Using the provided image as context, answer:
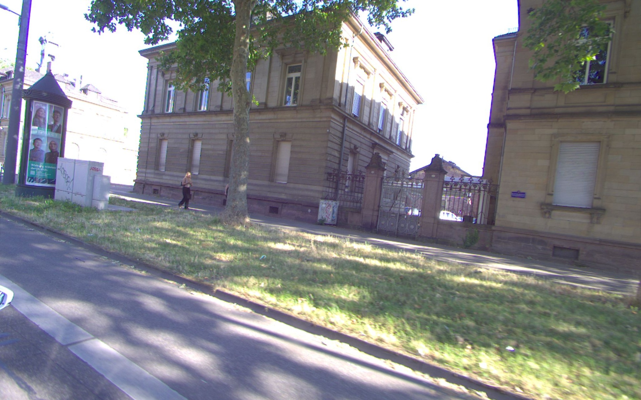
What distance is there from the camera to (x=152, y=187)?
2254 centimetres

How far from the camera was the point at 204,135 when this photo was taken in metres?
20.0

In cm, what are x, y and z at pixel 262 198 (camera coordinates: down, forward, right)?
(-52, 1732, -313)

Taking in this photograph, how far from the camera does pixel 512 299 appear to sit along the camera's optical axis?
560 cm

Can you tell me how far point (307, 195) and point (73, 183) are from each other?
9.31 meters

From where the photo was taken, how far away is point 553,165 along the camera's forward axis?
36.0ft

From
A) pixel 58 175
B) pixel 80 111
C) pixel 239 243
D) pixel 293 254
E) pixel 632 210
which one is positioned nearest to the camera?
pixel 293 254

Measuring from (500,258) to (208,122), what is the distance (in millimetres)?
16993

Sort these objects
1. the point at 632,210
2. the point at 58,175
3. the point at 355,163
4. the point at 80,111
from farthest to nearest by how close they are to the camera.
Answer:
the point at 80,111, the point at 355,163, the point at 58,175, the point at 632,210

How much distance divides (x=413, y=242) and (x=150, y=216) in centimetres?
954

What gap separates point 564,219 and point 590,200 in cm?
93

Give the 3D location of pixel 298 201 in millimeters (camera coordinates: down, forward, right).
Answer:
(-376, 16215, -1135)

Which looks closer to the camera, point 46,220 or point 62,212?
point 46,220

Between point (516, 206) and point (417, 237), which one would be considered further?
point (417, 237)

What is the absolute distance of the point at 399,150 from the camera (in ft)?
77.8

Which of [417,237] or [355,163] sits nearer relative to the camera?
[417,237]

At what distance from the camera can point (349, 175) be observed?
18.3m

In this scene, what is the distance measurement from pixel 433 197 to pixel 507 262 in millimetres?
3839

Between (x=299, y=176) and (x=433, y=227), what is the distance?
6.80m

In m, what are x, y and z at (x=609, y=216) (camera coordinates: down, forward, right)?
(0.23, 10.19, 8.88)

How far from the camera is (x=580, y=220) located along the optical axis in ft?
34.6

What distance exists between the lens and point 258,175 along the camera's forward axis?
58.1 ft

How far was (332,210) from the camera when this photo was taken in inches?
581
